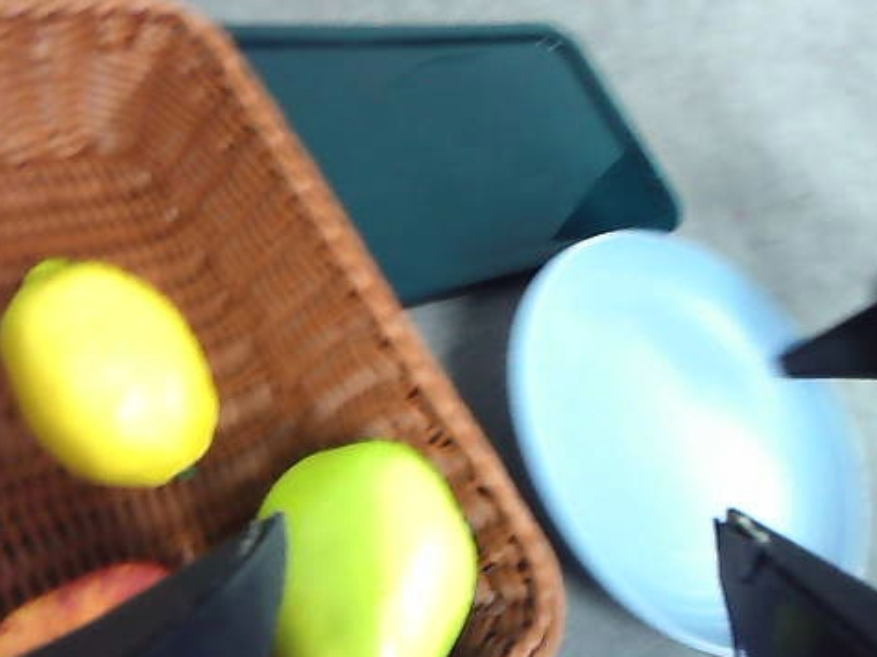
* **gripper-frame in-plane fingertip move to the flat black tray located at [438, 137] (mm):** 36 left, then 31 up
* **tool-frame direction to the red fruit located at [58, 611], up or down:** down
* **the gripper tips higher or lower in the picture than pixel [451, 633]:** higher
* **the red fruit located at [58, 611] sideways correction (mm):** 111 left
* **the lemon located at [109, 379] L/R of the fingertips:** left
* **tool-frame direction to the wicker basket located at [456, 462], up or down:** down
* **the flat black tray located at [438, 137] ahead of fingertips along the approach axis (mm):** 354
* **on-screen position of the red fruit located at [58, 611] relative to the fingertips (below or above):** below
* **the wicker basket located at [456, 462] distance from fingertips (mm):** 167
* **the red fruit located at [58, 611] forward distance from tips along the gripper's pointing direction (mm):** 61
